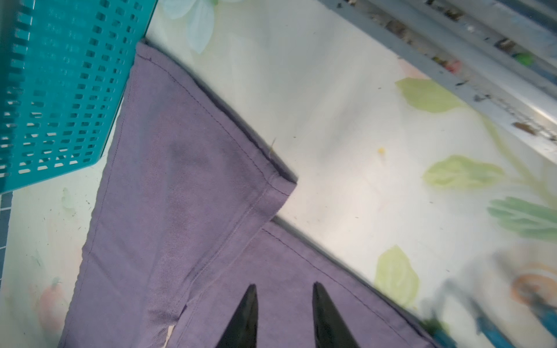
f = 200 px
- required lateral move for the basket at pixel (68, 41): Left.
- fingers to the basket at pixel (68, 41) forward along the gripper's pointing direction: 13.3 centimetres.
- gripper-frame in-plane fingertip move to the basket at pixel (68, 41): 17.3 centimetres left / 11.1 centimetres up.
